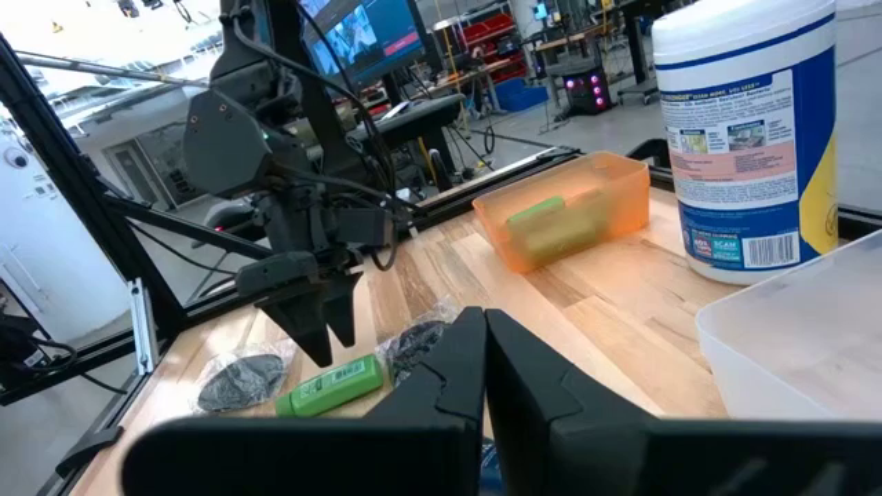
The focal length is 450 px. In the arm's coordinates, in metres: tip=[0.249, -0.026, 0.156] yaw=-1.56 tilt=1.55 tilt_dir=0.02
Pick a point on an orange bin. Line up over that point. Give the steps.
Orange bin: at (576, 205)
Where the gripper would land: below the picture
Gap right in the picture ≈ 0.100 m
Gap up in the picture ≈ 0.364 m
Picture right, in the arm's axes = (cos(yaw), sin(yaw)) = (cos(-1.56), sin(-1.56)) = (0.011, -1.000)
Picture up, in the arm's axes = (-sin(yaw), cos(yaw)) = (1.000, 0.011)
Move = gap right × picture right + gap up × picture up = 0.100 × (0.011, -1.000) + 0.364 × (1.000, 0.011) = (0.365, -0.096) m
New position = tip + move = (0.249, -0.026) + (0.365, -0.096) = (0.614, -0.122) m
Length of the move = √(0.365² + (-0.096)²) = 0.377 m
Lined up before moving (within 0.02 m)? 0.377 ≥ 0.02, so no
